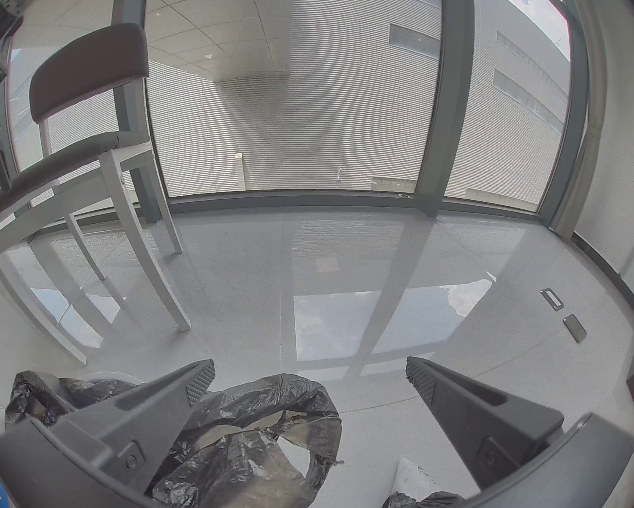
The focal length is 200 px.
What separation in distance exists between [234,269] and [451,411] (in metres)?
0.614

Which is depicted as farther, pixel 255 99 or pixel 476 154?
pixel 476 154

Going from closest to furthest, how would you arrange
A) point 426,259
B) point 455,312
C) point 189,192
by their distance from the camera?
1. point 455,312
2. point 426,259
3. point 189,192

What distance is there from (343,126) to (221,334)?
3.036 feet

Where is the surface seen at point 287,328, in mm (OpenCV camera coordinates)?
(-66, 167, 438)

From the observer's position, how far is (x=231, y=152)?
820 millimetres

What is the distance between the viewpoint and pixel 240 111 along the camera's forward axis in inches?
28.61

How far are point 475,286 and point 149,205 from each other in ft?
4.500

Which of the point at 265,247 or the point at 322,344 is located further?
the point at 265,247

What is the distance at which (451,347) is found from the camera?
394 millimetres

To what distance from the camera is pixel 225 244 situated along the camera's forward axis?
2.272 feet

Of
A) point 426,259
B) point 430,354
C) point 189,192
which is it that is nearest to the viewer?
point 430,354

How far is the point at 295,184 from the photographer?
95.2cm

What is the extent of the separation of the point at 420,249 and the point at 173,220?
1.086 meters

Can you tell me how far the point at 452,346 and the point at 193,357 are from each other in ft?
1.932

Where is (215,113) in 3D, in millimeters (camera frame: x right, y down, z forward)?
(-431, -611, 712)

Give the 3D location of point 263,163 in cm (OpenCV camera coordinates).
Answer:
(-24.5, -41.9, 87.5)

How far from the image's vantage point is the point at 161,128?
0.692 metres

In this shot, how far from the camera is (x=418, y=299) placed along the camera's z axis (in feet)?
1.696

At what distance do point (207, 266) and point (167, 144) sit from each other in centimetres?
67.4

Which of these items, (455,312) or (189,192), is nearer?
(455,312)

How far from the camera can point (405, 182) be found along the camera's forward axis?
39.64 inches

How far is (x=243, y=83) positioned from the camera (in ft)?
2.170
